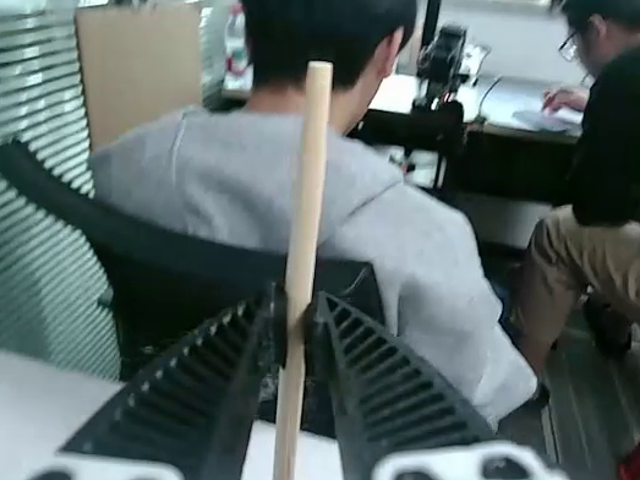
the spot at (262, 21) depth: 57.2 cm
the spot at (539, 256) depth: 123.7 cm
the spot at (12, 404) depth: 56.3 cm
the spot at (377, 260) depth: 50.6 cm
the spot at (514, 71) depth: 191.2 cm
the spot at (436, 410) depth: 9.3 cm
